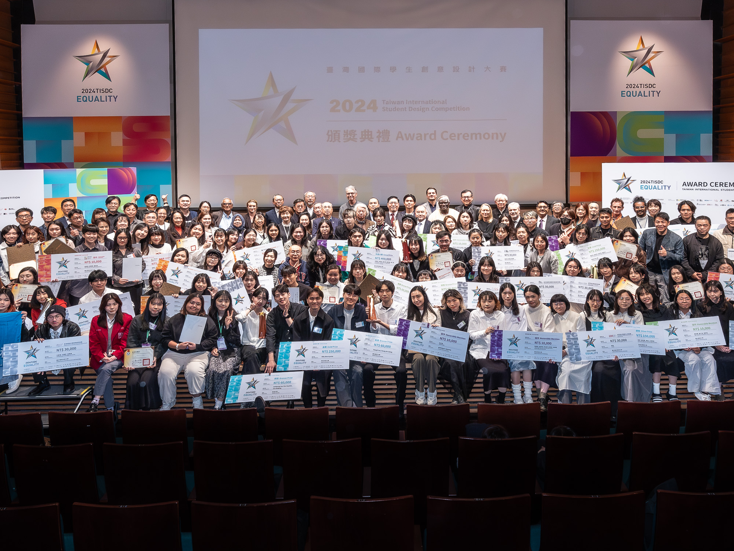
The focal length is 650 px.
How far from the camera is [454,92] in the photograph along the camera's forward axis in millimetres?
12465

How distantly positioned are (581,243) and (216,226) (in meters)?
5.23

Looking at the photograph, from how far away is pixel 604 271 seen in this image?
7.26 metres

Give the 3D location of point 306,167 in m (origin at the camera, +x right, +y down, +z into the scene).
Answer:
(-1.18, -2.10, 12.59)

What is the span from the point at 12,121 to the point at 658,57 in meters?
12.7

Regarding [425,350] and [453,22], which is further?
[453,22]

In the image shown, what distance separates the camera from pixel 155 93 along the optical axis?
40.5ft

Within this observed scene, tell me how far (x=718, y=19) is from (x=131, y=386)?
1300 centimetres

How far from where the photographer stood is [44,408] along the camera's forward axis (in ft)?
21.0

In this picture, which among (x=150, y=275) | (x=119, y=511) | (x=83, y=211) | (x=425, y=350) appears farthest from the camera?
(x=83, y=211)

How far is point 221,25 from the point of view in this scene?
12.2m

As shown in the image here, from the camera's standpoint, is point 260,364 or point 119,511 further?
point 260,364

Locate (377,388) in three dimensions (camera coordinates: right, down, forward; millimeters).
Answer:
(108, 1221, 7028)

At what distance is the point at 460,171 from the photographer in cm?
1266

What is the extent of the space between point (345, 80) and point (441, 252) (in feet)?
19.3

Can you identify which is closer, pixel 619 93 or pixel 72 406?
pixel 72 406

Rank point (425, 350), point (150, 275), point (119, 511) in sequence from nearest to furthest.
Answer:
point (119, 511) → point (425, 350) → point (150, 275)

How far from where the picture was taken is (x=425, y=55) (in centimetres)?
1240

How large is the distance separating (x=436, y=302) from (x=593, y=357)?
175cm

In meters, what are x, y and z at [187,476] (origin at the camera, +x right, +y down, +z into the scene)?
(-1.30, 1.45, 4.63)

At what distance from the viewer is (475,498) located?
3.66 meters

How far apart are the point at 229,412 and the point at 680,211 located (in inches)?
267

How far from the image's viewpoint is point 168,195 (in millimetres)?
12550
